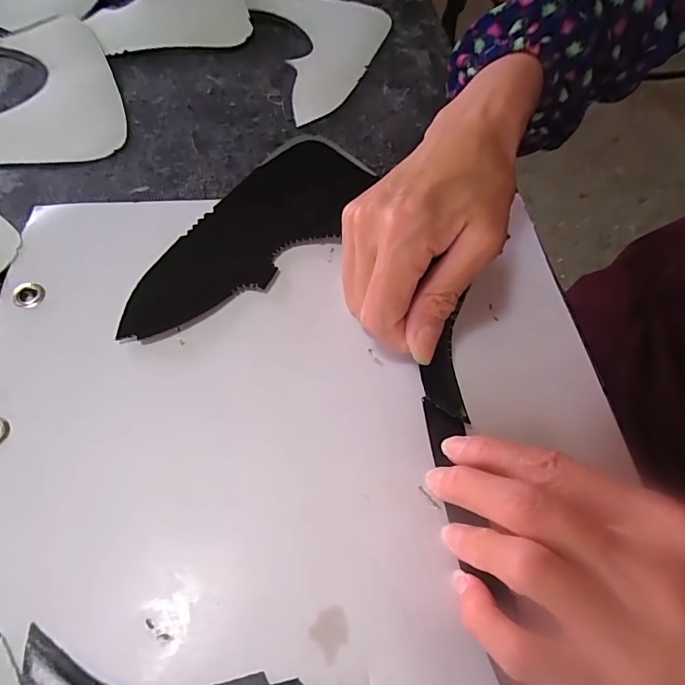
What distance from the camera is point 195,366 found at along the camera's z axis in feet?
0.73

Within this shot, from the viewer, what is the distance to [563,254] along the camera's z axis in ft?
4.53

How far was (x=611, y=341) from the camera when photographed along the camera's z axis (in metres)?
0.39

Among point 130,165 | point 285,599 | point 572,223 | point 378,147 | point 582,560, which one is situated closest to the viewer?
point 582,560

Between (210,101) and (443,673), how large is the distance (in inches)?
15.08

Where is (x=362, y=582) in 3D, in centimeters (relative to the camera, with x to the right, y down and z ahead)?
(0.8, 9.8, 17.1)

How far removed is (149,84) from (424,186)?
280mm

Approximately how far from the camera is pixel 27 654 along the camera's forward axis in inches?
5.87

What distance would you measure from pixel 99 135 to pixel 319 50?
0.20 meters

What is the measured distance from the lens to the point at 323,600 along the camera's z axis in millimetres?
166

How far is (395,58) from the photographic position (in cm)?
39.7

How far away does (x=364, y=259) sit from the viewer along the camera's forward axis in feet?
0.70

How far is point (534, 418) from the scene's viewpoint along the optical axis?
225mm

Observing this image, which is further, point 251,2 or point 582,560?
point 251,2

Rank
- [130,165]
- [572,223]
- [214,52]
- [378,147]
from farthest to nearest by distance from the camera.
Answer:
1. [572,223]
2. [214,52]
3. [378,147]
4. [130,165]

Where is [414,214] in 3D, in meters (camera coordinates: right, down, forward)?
(0.030, -0.053, 0.188)

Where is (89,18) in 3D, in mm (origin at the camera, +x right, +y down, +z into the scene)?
(-216, -273, 380)

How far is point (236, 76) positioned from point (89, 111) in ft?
0.38

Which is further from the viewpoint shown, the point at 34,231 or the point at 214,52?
the point at 214,52

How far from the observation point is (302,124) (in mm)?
333

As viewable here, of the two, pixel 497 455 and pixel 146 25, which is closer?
pixel 497 455

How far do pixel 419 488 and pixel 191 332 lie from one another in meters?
0.14

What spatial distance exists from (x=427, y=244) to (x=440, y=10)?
63.8 centimetres
